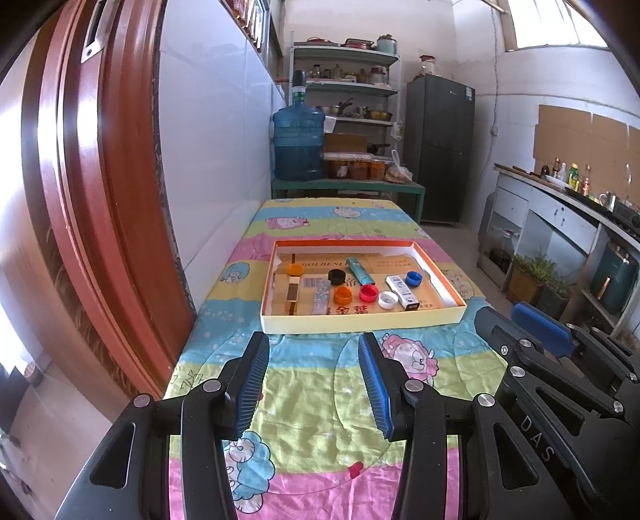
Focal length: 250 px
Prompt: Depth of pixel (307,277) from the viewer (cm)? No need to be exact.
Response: 44 centimeters

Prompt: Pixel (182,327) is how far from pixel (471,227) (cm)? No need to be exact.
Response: 266 centimeters

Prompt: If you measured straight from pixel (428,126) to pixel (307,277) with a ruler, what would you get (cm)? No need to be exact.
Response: 212 centimeters

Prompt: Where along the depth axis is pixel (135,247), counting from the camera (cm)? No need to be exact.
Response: 21 centimeters

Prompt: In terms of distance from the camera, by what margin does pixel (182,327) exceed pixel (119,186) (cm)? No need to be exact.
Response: 13 centimeters

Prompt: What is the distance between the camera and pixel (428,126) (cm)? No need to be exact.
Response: 175 centimeters

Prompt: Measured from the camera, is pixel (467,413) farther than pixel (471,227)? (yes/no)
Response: no

